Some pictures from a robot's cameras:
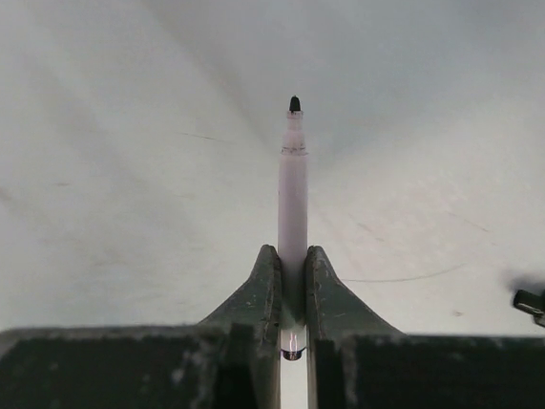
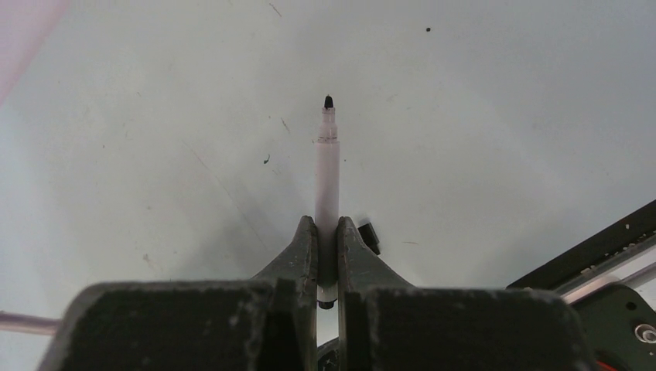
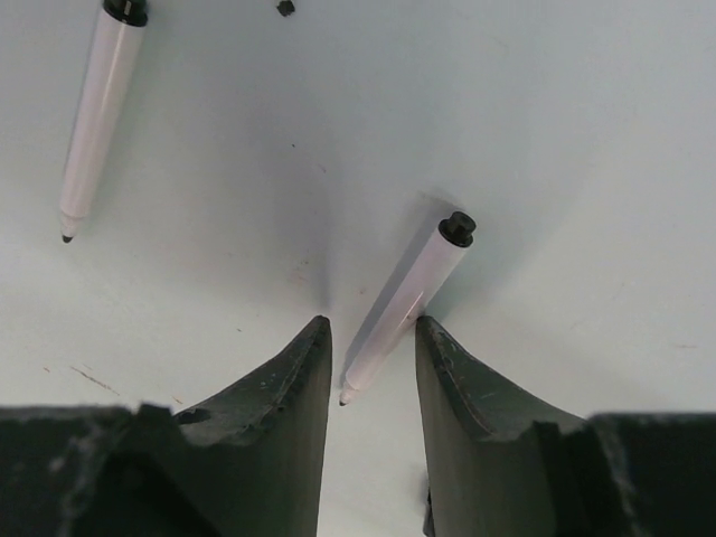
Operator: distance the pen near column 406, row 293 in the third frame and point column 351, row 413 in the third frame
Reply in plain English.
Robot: The pen near column 406, row 293 in the third frame and point column 351, row 413 in the third frame sit about 6.1 cm from each other.
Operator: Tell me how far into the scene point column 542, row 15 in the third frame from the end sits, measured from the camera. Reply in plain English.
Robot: From the lens, point column 542, row 15 in the third frame from the end is about 13.4 cm away.
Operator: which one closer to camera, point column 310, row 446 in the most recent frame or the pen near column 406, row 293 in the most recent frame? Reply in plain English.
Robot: Looking at point column 310, row 446 in the most recent frame and the pen near column 406, row 293 in the most recent frame, the camera sits closer to point column 310, row 446 in the most recent frame.
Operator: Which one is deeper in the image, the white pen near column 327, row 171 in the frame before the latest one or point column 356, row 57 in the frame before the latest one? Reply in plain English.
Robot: Ranking point column 356, row 57 in the frame before the latest one and the white pen near column 327, row 171 in the frame before the latest one by depth, the farther comes out as point column 356, row 57 in the frame before the latest one.
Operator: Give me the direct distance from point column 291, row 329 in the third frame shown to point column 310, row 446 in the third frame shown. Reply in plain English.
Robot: The 3D distance between point column 291, row 329 in the third frame shown and point column 310, row 446 in the third frame shown comes to 5.6 cm.
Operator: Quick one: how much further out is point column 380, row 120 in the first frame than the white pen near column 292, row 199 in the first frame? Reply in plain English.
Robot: Behind the white pen near column 292, row 199 in the first frame, at a greater camera distance, sits point column 380, row 120 in the first frame, by 4.9 cm.
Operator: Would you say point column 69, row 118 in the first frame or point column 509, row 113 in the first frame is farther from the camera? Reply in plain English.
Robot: Seen from the camera, of point column 69, row 118 in the first frame and point column 509, row 113 in the first frame the further one is point column 69, row 118 in the first frame.
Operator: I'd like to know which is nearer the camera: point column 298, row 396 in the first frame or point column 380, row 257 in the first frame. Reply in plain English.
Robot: Between point column 380, row 257 in the first frame and point column 298, row 396 in the first frame, the nearer to the camera turns out to be point column 380, row 257 in the first frame.
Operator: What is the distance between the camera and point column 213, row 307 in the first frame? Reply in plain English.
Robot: The picture puts point column 213, row 307 in the first frame at a depth of 24.6 cm.
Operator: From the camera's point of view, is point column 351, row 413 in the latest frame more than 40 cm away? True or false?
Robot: false
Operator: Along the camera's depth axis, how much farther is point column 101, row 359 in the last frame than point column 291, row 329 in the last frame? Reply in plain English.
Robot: Point column 101, row 359 in the last frame is farther from the camera than point column 291, row 329 in the last frame by 3.7 cm.
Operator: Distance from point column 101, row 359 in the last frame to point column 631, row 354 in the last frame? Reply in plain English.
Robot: The segment joining point column 631, row 354 in the last frame and point column 101, row 359 in the last frame has a length of 19.3 cm.
